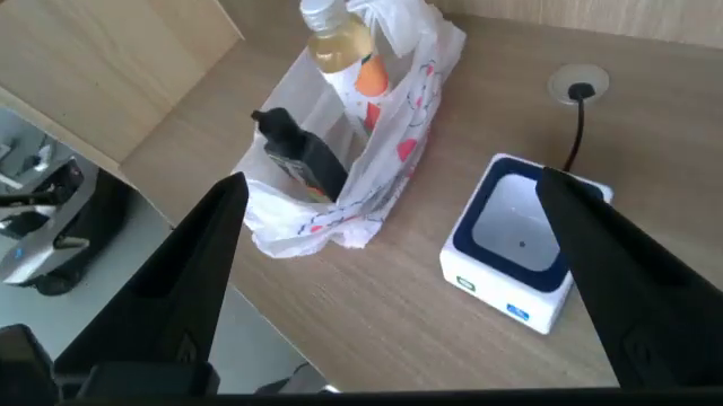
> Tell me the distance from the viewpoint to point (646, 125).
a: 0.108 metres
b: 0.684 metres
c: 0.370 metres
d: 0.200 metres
c
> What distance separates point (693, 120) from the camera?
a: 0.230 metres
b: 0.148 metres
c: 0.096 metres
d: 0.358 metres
d
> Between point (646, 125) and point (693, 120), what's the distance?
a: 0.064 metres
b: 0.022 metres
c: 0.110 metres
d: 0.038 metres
d
